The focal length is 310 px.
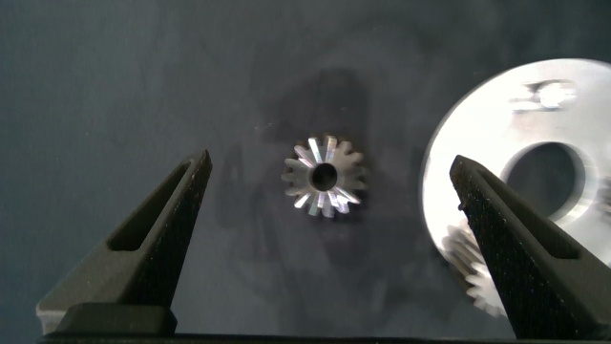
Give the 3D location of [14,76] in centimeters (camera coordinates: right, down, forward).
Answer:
(-16.3, -5.3, 17.3)

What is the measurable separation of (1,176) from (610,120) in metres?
0.351

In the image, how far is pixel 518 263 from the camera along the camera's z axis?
8.2 cm

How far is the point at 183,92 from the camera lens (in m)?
0.173

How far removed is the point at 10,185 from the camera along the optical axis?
18.6 centimetres

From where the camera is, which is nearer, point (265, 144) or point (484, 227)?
point (484, 227)

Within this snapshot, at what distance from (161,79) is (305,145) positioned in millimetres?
88

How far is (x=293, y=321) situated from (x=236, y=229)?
0.074 metres

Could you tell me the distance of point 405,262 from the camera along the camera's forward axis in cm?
19.5

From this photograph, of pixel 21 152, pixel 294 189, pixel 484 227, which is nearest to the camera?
pixel 484 227

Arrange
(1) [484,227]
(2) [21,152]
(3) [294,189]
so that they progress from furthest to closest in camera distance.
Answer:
(2) [21,152]
(3) [294,189]
(1) [484,227]

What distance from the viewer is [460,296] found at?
7.89 inches

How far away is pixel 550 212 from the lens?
18.5cm

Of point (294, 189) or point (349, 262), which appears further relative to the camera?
point (349, 262)

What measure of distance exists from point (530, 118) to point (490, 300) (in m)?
0.102

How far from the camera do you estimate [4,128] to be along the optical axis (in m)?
0.179

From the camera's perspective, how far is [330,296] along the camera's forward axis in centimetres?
20.1

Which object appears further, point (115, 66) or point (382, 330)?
point (382, 330)

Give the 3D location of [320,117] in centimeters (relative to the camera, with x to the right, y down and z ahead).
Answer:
(0.8, -3.1, 17.6)

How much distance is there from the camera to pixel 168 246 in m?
0.085

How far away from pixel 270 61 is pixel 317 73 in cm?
2.6

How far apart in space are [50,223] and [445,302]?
0.840ft

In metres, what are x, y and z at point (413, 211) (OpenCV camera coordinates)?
(0.066, 0.024, 0.188)
